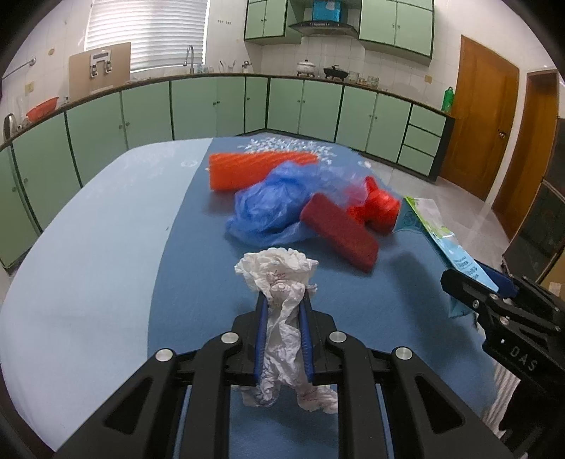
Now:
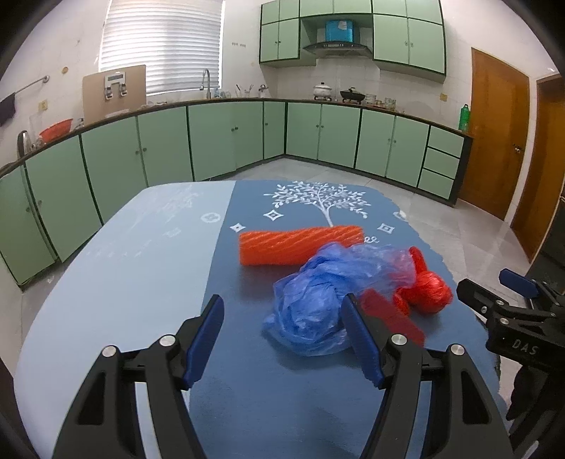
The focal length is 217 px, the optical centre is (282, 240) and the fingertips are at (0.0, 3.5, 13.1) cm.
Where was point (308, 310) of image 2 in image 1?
[260, 202]
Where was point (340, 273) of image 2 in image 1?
[291, 177]
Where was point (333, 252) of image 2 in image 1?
[286, 165]
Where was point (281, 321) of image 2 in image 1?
[239, 216]
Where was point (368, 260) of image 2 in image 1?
[319, 172]
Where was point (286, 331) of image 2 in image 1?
[241, 221]
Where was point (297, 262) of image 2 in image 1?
[258, 179]
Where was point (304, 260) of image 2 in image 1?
[264, 176]
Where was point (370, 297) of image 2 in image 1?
[319, 198]
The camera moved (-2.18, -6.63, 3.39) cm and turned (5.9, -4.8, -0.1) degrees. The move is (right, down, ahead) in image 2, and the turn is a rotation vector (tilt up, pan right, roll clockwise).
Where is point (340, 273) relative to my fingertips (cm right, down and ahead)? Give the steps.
In image 1: (291, 177)
Lens distortion: small
Corrected for the turn = (291, 177) rotated by (-5.9, 4.8, 0.1) degrees = (309, 200)
Disparity in y = 200 - 273 = -73 px
Pixels from centre = 200 - 240 = -40 px
Depth = (focal length * move down - pixels from centre * move ahead) / disparity = (217 * (-6.63) - (-40) * 3.39) / (-73) = (-1438.71 - (-135.6)) / (-73) = -1303.11 / (-73) = 17.9 cm
Right of the camera: about 4.9 cm
Down from the camera: about 2.8 cm
From the fingertips = (right, down, depth) - fingertips = (4.9, 2.8, 17.9) - (0.0, 3.5, 13.1) = (4.9, -0.7, 4.8) cm
Between the fingers? no
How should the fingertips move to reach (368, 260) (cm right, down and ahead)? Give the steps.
In image 1: (319, 172)
Lens distortion: small
Corrected for the turn = (319, 172) rotated by (-5.9, 4.8, 0.1) degrees = (337, 195)
Disparity in y = 195 - 260 = -65 px
Pixels from centre = 195 - 240 = -45 px
Depth = (focal length * move down - pixels from centre * move ahead) / disparity = (217 * (-6.63) - (-45) * 3.39) / (-65) = (-1438.71 - (-152.55)) / (-65) = -1286.16 / (-65) = 19.8 cm
Right of the camera: about 8.3 cm
Down from the camera: about 1.9 cm
From the fingertips = (right, down, depth) - fingertips = (8.3, 1.9, 19.8) - (0.0, 3.5, 13.1) = (8.3, -1.6, 6.7) cm
Between the fingers? no
